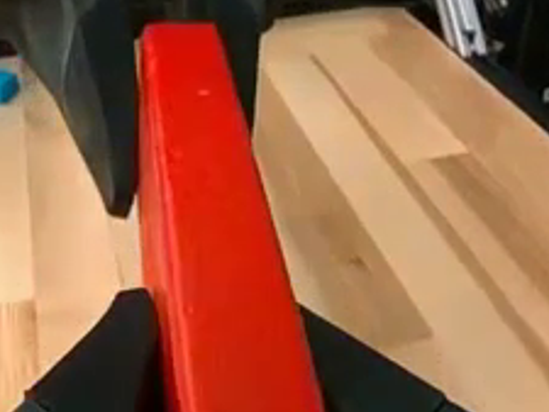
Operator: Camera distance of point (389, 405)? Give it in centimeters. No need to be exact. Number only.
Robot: 8
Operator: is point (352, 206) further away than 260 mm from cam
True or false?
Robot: True
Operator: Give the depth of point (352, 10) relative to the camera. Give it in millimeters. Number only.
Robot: 667
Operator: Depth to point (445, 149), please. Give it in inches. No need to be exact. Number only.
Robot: 20
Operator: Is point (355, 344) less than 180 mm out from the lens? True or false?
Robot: True
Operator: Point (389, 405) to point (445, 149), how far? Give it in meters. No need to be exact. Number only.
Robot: 0.43
